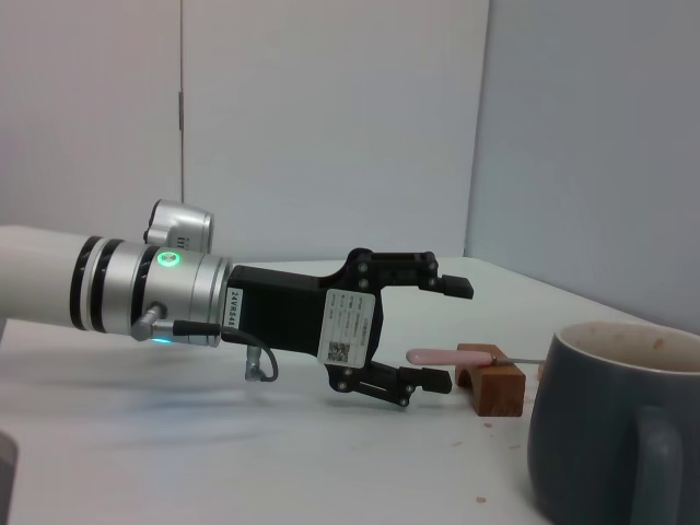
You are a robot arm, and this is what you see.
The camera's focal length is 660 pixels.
Checking the spot at pixel [467, 372] against the spot at pixel [467, 271], the farther from the camera turns out to be the spot at pixel [467, 271].
Along the camera's viewing axis, the spot at pixel [289, 179] is 35 inches out.
The distance between the lens and the spot at pixel [148, 162] is 33 inches.
In terms of distance to the camera, between the spot at pixel [229, 218] and the spot at pixel [224, 485] the larger belongs to the spot at pixel [229, 218].
The distance from the camera to the spot at pixel [238, 57] is 33 inches.
